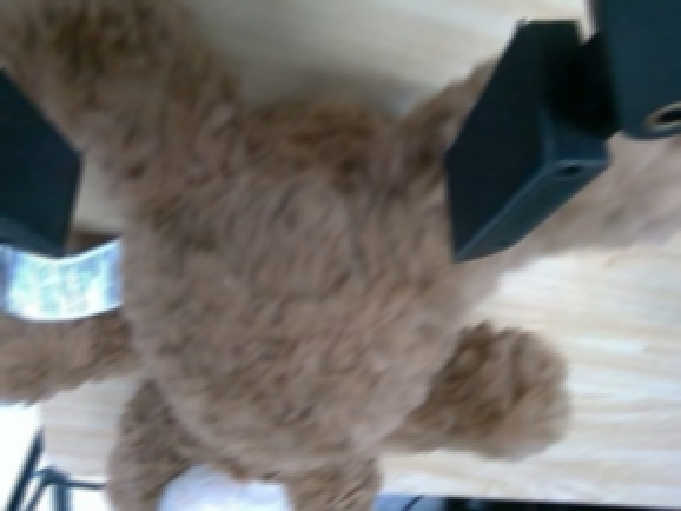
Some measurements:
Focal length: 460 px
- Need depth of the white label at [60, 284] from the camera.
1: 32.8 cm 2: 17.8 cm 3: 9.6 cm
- 2
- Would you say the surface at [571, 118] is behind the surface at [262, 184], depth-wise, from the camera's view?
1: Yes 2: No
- 2
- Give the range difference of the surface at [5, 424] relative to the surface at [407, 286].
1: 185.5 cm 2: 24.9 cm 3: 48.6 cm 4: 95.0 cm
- 4
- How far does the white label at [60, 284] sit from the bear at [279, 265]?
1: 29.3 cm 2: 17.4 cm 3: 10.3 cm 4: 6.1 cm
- 3
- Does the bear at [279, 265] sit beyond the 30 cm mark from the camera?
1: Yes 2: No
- 2
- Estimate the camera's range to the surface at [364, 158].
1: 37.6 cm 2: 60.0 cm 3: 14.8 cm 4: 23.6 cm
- 3
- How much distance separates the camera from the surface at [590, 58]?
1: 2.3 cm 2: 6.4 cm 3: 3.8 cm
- 2
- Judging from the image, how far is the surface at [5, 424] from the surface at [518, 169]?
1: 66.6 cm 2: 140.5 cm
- 2
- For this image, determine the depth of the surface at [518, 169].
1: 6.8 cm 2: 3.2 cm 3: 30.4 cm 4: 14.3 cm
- 1
